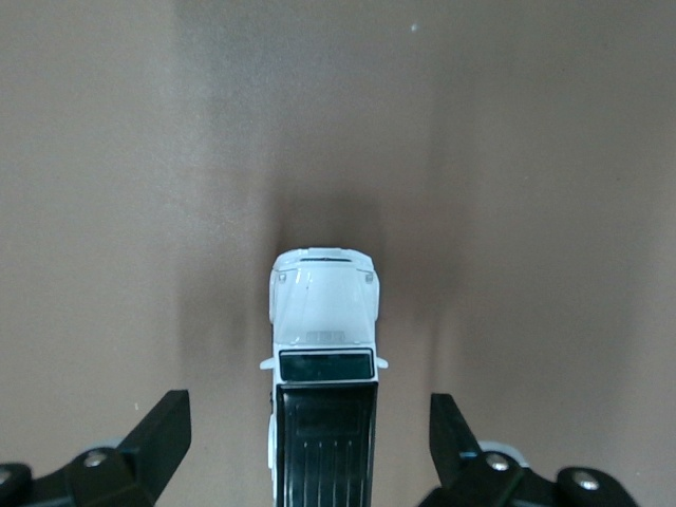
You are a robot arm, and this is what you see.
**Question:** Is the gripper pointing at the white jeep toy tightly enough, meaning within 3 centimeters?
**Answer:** Yes.

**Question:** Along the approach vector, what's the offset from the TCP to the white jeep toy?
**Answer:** About 1.4 centimeters.

